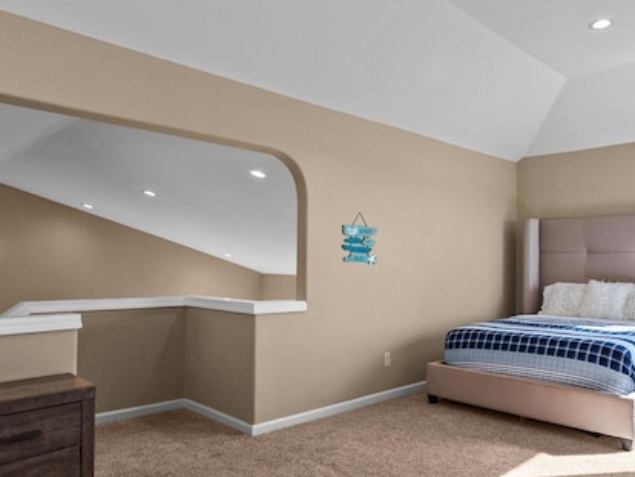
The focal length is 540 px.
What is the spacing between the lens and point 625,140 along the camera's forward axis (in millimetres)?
4846

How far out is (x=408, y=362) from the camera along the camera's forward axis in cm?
447

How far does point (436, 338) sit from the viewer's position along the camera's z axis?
15.4 ft

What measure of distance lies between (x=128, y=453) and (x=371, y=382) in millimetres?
1810

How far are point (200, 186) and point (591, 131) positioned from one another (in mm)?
4091

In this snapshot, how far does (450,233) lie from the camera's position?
15.9 ft

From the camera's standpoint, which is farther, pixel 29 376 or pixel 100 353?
pixel 100 353

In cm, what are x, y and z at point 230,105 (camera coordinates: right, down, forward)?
(-52, -82, 349)

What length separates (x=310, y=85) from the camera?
12.2 feet

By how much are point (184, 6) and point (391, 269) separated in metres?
2.37

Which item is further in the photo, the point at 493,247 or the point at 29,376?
the point at 493,247

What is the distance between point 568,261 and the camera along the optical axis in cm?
502

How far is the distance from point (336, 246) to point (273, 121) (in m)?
0.97

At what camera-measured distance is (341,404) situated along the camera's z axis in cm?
398

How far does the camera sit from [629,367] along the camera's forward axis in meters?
3.10

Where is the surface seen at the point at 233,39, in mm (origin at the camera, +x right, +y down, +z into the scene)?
(-458, -1122, 3202)

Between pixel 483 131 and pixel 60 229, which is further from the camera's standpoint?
pixel 60 229

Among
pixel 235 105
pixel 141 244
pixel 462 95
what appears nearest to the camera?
pixel 235 105

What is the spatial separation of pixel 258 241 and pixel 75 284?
3.62 metres

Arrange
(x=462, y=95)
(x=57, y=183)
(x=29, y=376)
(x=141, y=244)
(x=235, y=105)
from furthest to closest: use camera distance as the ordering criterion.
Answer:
(x=141, y=244)
(x=57, y=183)
(x=462, y=95)
(x=235, y=105)
(x=29, y=376)

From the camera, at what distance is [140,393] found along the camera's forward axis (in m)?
4.11

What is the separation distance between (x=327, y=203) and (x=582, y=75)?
2531 mm

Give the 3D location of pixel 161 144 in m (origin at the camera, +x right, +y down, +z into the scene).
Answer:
(-1.45, -0.88, 5.39)
